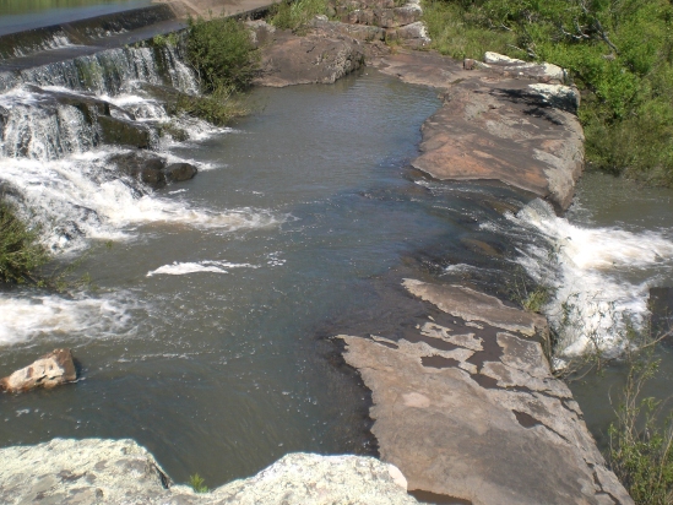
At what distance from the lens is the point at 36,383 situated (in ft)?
18.0

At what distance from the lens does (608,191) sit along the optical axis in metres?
11.5

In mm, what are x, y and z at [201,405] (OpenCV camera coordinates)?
(-1063, 1202, 5422)

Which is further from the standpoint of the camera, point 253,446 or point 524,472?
point 253,446

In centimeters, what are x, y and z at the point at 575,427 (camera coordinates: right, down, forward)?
(169, 123, 488)

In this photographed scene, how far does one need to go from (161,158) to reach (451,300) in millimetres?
5835

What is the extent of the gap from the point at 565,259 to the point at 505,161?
2669 millimetres

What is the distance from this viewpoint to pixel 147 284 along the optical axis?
718 centimetres

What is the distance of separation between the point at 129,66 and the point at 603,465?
12.1 metres

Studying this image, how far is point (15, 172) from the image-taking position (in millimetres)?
9535

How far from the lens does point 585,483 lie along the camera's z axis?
4.23 metres

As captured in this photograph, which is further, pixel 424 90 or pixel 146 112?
pixel 424 90

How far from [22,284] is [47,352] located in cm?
141

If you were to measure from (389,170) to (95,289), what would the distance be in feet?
17.7

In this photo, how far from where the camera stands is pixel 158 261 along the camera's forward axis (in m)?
7.71

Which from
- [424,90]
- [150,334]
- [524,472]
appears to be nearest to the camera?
[524,472]

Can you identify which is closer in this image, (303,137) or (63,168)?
(63,168)

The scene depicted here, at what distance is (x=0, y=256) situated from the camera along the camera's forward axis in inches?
272

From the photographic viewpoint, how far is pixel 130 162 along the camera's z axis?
10138mm

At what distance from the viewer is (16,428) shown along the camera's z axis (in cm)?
510

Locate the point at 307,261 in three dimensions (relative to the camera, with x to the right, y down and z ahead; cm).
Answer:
(-33, 10, 772)

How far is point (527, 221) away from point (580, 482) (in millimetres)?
5406

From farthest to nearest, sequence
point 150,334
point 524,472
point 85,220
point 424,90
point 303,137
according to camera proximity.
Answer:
1. point 424,90
2. point 303,137
3. point 85,220
4. point 150,334
5. point 524,472
